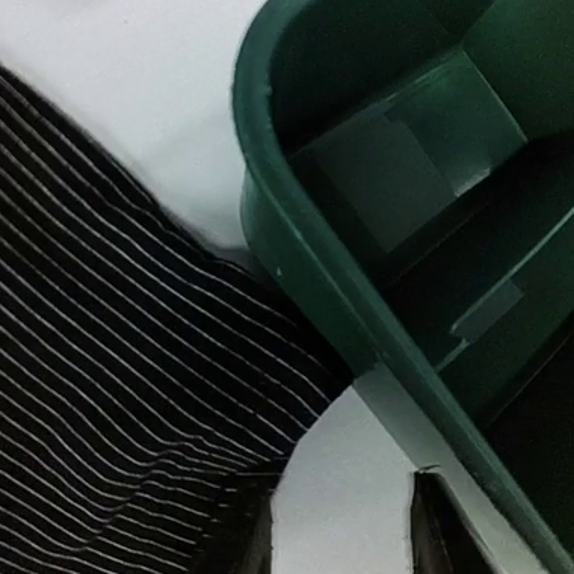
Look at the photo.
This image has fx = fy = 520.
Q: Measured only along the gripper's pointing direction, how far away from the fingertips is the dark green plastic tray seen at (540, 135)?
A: Around 118 mm to go.
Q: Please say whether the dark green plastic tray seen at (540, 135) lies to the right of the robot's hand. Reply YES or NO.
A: YES
